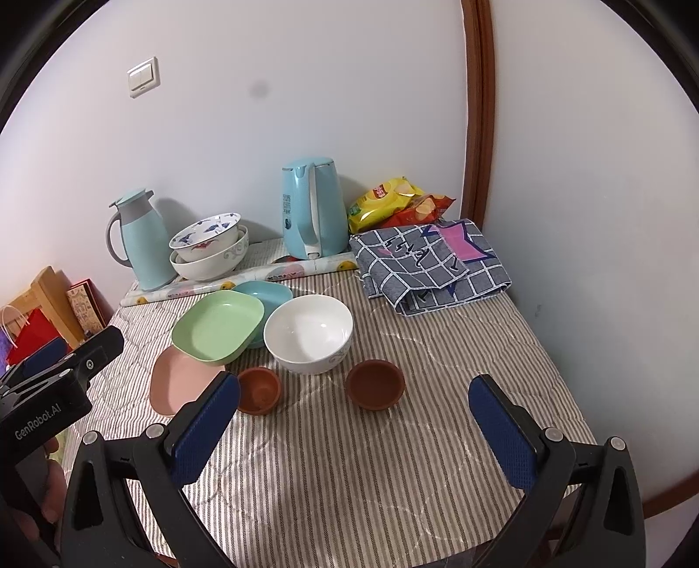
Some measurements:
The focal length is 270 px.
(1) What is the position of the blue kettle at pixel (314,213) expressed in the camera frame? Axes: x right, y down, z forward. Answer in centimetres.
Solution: (-7.5, -15.5, 47.4)
